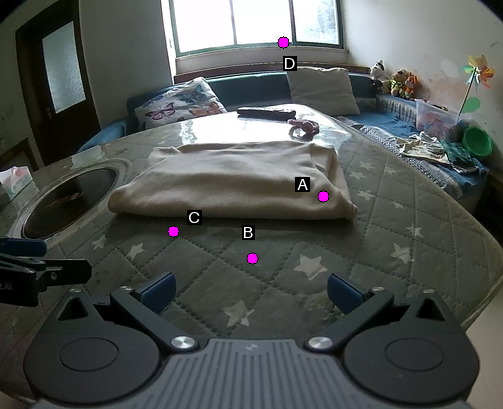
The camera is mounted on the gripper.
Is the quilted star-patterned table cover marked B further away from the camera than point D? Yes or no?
No.
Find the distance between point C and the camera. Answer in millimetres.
231
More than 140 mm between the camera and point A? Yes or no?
Yes.
